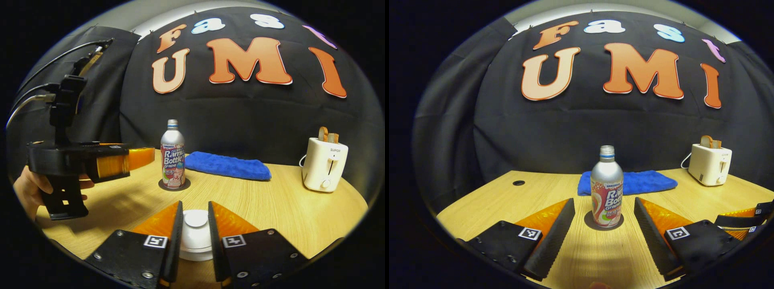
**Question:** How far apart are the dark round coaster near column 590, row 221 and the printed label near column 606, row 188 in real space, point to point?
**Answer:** ~5.2 inches

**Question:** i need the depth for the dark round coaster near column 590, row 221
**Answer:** ~9.5 inches

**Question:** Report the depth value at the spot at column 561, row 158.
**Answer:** ~21.3 inches

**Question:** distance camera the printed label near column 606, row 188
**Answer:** ~7.4 inches

